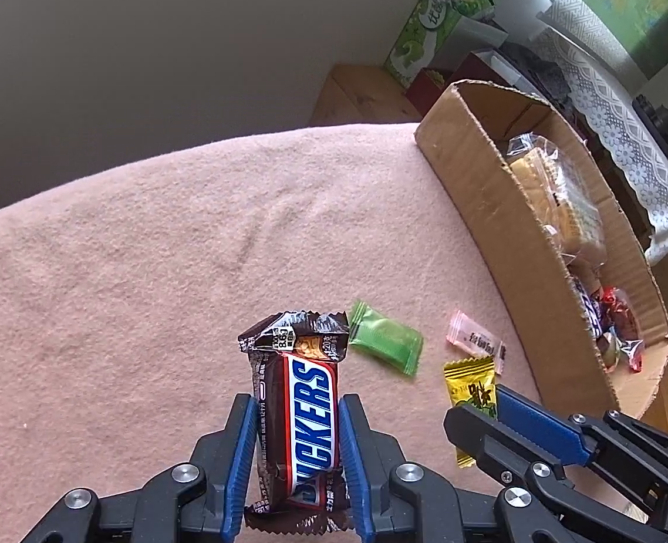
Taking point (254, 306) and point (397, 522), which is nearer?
point (397, 522)

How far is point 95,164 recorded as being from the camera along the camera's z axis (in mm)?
611

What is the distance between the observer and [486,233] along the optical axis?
8.98 inches

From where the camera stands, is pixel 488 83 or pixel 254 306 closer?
pixel 254 306

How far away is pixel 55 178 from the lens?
1.857 ft

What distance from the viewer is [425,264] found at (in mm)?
220

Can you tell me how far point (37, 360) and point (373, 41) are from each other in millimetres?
838

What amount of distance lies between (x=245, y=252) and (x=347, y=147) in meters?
0.11

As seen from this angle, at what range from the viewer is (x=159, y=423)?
0.13 metres

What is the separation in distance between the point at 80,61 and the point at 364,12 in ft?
1.76

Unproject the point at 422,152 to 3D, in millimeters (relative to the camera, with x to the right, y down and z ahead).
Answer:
(70, -94, 267)

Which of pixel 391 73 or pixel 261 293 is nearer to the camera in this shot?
pixel 261 293

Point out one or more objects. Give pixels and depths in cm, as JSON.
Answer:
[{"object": "pink blanket", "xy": [68, 303], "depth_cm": 13.8}]

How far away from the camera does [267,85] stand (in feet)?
2.27

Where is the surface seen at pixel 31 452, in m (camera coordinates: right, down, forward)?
(-0.134, 0.077, 0.103)

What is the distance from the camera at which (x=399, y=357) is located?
18.2 centimetres

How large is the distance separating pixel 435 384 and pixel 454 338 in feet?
0.10

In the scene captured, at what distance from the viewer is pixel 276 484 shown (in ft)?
0.31
